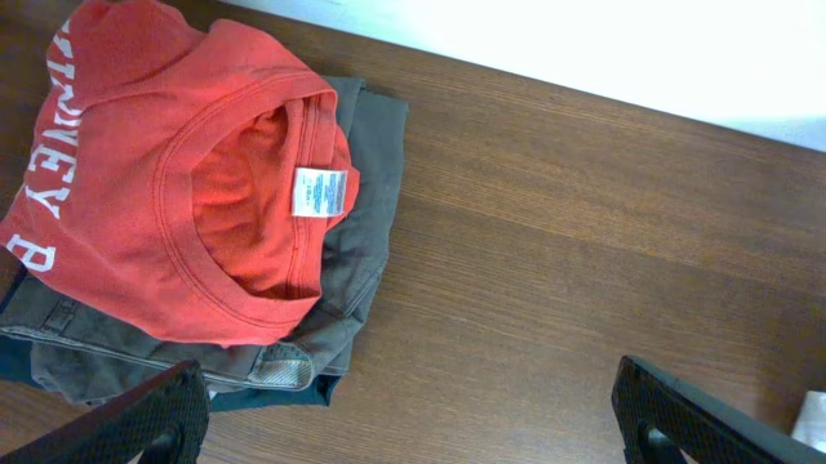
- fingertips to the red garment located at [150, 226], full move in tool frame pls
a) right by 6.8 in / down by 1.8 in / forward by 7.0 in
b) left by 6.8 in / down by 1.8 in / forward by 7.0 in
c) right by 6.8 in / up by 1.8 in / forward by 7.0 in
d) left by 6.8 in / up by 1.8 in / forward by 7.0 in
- b
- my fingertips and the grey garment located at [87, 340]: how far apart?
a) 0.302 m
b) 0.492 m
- a
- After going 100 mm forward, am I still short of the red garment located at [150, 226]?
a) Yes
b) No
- a
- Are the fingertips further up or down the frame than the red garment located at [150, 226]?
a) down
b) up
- a
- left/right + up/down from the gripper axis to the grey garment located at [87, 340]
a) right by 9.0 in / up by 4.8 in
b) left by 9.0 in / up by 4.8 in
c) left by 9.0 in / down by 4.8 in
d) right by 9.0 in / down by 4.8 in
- c
